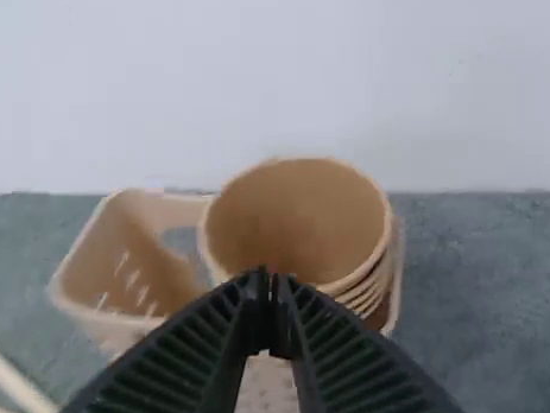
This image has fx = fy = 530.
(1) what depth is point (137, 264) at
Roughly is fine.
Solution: 28cm
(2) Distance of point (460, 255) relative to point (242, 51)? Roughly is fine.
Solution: 22cm
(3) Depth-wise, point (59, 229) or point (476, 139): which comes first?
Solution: Point (476, 139)
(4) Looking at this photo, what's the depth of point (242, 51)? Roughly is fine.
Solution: 39cm
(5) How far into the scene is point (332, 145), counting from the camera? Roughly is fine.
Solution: 44cm
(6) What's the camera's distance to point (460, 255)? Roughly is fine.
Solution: 40cm
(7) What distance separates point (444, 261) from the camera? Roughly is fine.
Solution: 40cm
